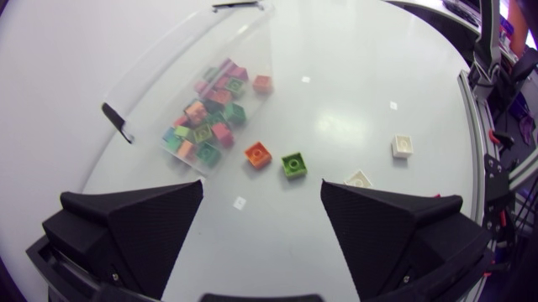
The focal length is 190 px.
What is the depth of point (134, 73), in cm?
26.2
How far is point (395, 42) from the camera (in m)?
0.415
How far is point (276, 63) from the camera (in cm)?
44.0
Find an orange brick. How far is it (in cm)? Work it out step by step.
Position in the image: (257, 154)
Edge pixels: (251, 146), (265, 165)
Size in the image = √((265 − 251)² + (165 − 146)²) = 24 px
Actual size ≈ 3.9 cm
Depth = focal length × actual size / size in the image = 190 × 3.9 / 24 = 30.9 cm
